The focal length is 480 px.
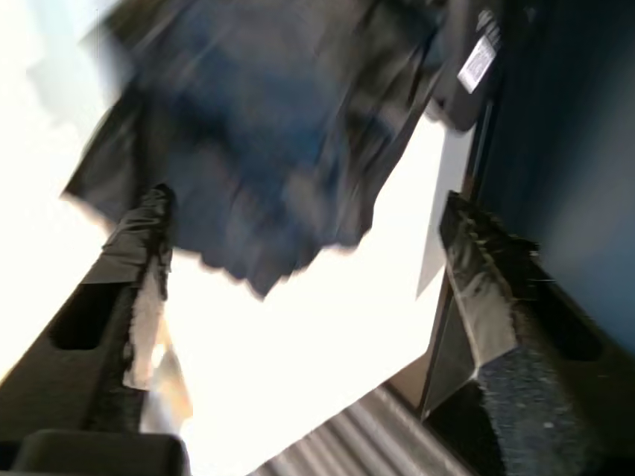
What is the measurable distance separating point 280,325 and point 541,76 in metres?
0.318

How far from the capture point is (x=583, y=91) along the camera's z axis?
430mm

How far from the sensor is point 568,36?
0.421 meters

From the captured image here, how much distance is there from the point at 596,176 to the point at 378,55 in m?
0.329

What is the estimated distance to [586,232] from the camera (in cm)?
48.0

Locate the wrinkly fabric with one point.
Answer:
(272, 96)

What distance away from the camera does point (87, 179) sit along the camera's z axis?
0.206 m

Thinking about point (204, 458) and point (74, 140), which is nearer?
point (74, 140)

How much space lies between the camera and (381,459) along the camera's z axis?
74.5 cm

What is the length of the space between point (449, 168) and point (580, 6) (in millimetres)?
161

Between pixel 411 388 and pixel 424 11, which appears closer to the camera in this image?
pixel 424 11

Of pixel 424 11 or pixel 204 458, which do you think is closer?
pixel 424 11

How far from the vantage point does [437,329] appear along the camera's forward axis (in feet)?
2.169

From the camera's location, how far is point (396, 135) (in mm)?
236

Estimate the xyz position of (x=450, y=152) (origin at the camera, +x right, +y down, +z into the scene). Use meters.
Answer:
(0.109, -0.071, 0.412)

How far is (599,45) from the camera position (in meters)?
0.406

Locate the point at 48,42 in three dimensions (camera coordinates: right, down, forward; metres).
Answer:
(-0.120, -0.087, 0.201)

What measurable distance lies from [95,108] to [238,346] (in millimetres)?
207
